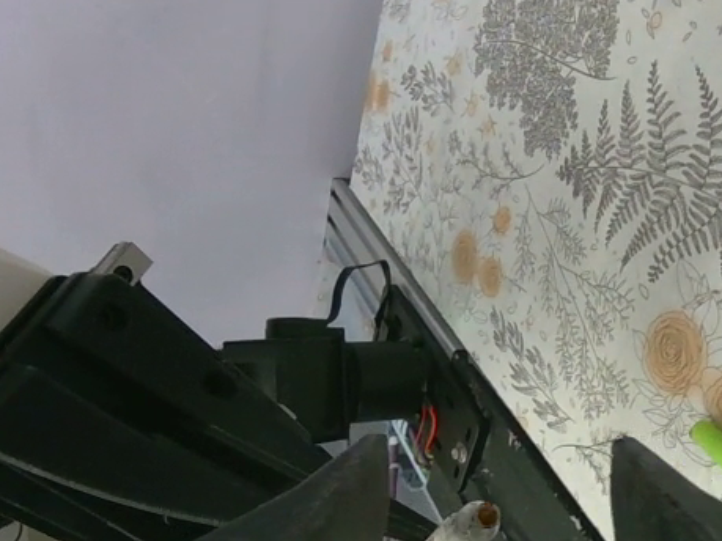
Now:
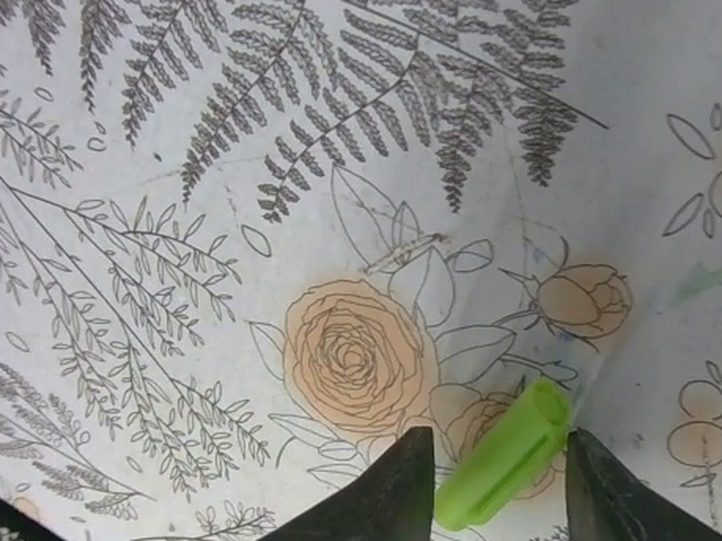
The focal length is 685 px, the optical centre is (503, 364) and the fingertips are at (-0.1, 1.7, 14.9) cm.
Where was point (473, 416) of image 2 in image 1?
[719, 385]
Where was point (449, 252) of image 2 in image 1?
[719, 299]
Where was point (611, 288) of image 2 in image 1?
out of view
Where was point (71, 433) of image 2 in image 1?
[551, 383]
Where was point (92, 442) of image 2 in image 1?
[558, 389]
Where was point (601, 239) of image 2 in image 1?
out of view
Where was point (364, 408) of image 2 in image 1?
[672, 378]
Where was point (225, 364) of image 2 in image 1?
[620, 351]
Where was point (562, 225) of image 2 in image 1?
out of view
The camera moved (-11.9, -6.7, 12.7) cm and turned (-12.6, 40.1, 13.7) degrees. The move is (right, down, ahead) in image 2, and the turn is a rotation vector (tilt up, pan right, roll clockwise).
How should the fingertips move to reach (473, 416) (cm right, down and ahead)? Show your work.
Same point in image 1: (719, 385)
Lens distortion: small
Without the rotation = (719, 385) rotated by (12.6, -40.1, -13.7) degrees = (198, 233)
Shift in x = 198 - 473 = -275 px
Pixels from centre = 198 - 503 = -305 px
Depth = (focal length * move right - pixels from centre * move ahead) / shift = (685 * (-11.9) - (-305) * 12.7) / (-275) = (-8151.5 - (-3873.5)) / (-275) = -4278 / (-275) = 15.6 cm
Right of the camera = (x - centre x) * depth / focal length = (473 - 503) * 15.6 / 685 = -0.7 cm
Down from the camera = (y - centre y) * depth / focal length = (416 - 364) * 15.6 / 685 = 1.2 cm
From the fingertips = (right, down, depth) - fingertips = (-0.7, 1.2, 15.6) - (-0.1, 1.7, 14.9) = (-0.6, -0.5, 0.7) cm
Between the fingers? maybe
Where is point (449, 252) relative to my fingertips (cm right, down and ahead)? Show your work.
Same point in image 1: (719, 299)
Lens distortion: small
Without the rotation = (719, 299) rotated by (12.6, -40.1, -13.7) degrees = (173, 138)
Shift in x = 173 - 449 = -276 px
Pixels from centre = 173 - 503 = -330 px
Depth = (focal length * move right - pixels from centre * move ahead) / shift = (685 * (-11.9) - (-330) * 12.7) / (-276) = (-8151.5 - (-4191)) / (-276) = -3960.5 / (-276) = 14.3 cm
Right of the camera = (x - centre x) * depth / focal length = (449 - 503) * 14.3 / 685 = -1.1 cm
Down from the camera = (y - centre y) * depth / focal length = (252 - 364) * 14.3 / 685 = -2.3 cm
From the fingertips = (right, down, depth) - fingertips = (-1.1, -2.3, 14.3) - (-0.1, 1.7, 14.9) = (-1.0, -4.0, -0.6) cm
Between the fingers? no
